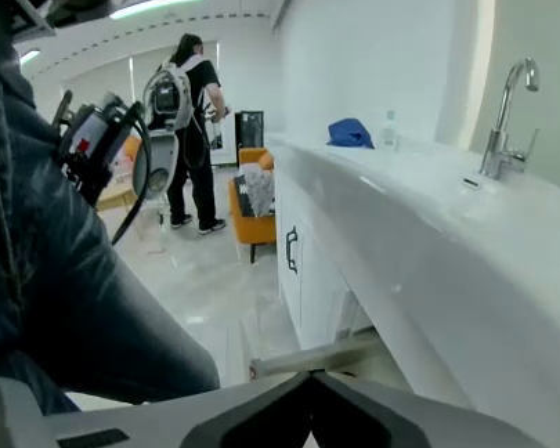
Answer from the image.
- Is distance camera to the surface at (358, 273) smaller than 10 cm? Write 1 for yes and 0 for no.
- 0
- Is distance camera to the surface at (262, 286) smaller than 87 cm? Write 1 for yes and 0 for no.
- 0
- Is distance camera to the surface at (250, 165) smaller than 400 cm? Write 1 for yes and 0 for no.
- 1
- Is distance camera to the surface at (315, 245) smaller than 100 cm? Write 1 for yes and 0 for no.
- 1
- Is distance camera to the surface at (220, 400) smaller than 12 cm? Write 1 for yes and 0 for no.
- 1
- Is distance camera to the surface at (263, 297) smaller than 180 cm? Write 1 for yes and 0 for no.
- 1
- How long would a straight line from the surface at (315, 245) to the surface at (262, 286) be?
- 86.8 cm
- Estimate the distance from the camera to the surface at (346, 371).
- 25.6 cm
